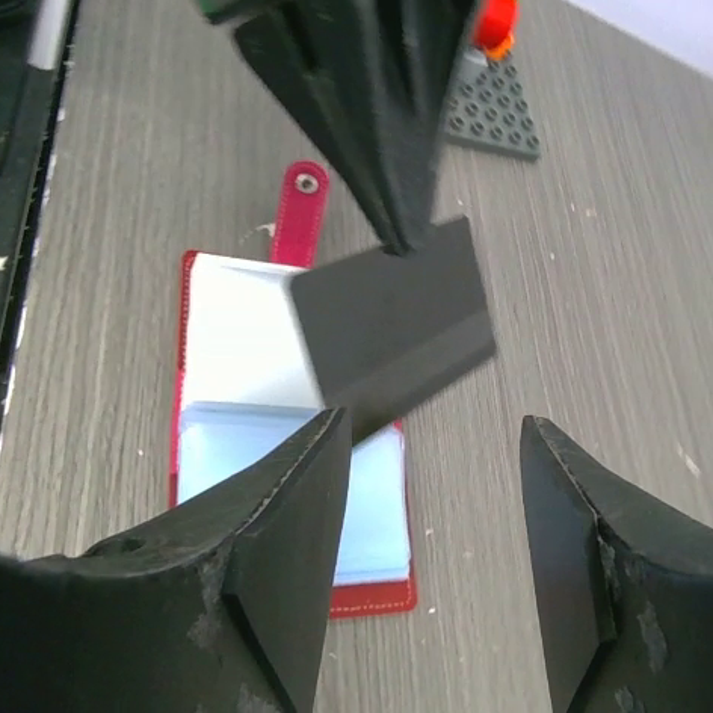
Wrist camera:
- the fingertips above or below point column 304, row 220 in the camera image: below
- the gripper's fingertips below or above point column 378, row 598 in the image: above
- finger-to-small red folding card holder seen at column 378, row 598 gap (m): 0.15
